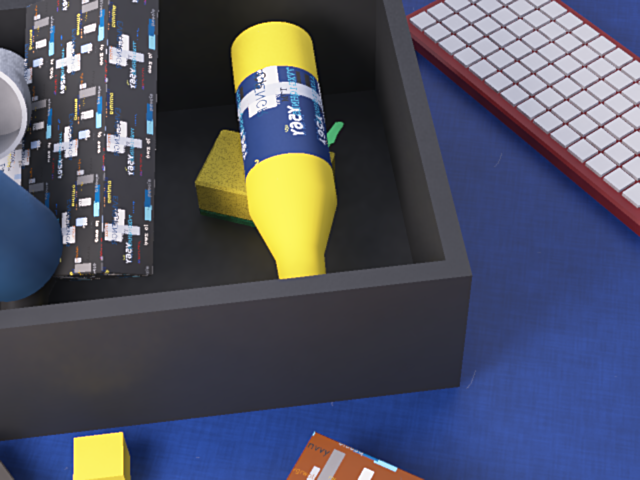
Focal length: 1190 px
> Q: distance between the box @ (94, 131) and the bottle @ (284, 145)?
I get 129 millimetres.
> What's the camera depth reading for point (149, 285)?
I'd estimate 842 millimetres.
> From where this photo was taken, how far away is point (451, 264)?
Estimated at 698 millimetres.
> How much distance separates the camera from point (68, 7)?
768 millimetres, roughly.
